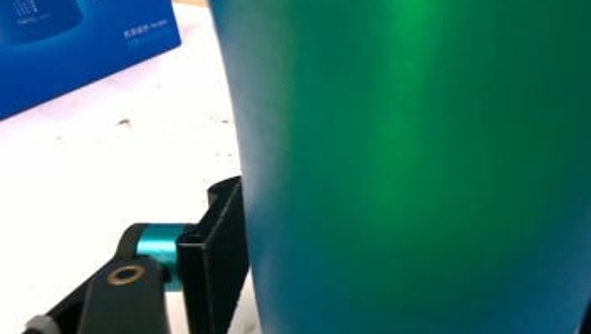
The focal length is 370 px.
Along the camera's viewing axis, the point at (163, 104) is two hundred ninety millimetres out.
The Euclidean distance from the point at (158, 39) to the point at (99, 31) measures fifty-eight millimetres.
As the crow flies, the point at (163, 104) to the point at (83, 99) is seventy-four millimetres.
